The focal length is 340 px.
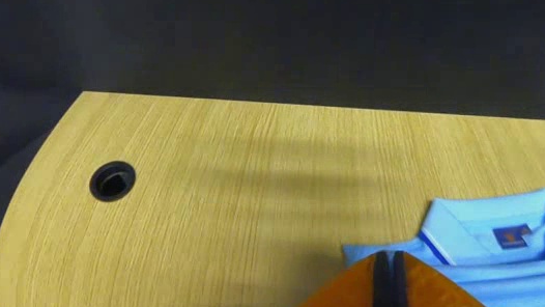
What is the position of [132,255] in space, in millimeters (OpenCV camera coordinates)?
(-134, 102, 269)

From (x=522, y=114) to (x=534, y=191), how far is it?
122 millimetres

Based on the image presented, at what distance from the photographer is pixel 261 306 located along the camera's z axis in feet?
0.765

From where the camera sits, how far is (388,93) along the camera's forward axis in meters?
0.318

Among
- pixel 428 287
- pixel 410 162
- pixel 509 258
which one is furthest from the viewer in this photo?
pixel 410 162

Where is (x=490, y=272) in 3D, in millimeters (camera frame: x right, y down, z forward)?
(163, 116, 209)

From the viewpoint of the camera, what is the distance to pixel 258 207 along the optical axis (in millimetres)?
297

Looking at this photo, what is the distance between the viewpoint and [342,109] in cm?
37.8

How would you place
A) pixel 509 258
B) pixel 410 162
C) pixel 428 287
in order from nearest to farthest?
pixel 428 287 → pixel 509 258 → pixel 410 162

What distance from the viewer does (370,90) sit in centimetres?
31.8

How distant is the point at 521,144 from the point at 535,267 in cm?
18.7

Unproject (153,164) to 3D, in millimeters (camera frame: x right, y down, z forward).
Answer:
(-129, 15, 342)

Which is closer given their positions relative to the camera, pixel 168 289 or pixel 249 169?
pixel 168 289

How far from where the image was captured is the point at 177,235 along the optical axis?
0.282 metres

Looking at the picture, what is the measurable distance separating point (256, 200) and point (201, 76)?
0.158 metres

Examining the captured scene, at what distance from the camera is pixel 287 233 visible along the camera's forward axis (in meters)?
0.276

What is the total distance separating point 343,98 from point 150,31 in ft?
0.721

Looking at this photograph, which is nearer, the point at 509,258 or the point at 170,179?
the point at 509,258

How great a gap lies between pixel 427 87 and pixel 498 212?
0.159 m

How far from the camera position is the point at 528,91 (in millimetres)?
272

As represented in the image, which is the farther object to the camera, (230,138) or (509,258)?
(230,138)

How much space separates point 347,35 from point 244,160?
0.555 ft

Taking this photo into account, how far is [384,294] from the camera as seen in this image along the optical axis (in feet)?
0.344
